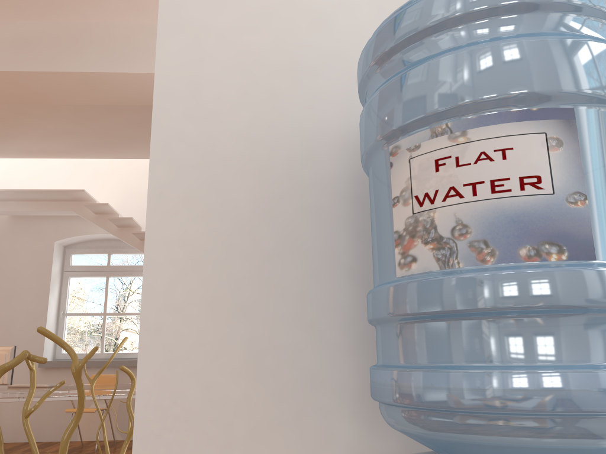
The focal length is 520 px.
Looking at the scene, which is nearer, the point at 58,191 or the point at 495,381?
the point at 495,381

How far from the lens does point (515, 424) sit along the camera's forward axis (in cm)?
50

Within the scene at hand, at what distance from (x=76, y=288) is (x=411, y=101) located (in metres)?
9.65

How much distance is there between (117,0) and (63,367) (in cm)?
509

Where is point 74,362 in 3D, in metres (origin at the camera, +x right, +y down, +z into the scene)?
(-0.48, 0.28, 1.10)

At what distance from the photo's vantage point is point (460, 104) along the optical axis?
0.58 meters

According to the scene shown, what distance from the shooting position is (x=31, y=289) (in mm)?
7163

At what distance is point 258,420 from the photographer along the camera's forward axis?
880mm

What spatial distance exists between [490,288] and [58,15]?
4008 millimetres

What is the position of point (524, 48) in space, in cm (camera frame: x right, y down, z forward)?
(24, -19, 57)

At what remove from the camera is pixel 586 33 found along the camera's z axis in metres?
0.59

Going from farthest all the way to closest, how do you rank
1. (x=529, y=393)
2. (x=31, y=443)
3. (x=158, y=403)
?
(x=31, y=443)
(x=158, y=403)
(x=529, y=393)

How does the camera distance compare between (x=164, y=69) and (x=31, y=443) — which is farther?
(x=31, y=443)

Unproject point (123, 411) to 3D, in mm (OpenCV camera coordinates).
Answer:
(-2337, 2407, 6852)

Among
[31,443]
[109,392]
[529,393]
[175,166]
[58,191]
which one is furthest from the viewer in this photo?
[58,191]

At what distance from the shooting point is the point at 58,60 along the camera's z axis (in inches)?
145

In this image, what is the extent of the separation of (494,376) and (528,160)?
0.74 ft

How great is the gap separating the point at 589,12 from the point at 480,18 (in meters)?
0.12

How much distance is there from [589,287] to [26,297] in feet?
25.6

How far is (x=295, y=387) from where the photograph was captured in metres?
0.90

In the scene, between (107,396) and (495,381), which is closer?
(495,381)

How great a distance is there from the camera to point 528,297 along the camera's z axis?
512 mm

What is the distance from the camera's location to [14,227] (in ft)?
24.1
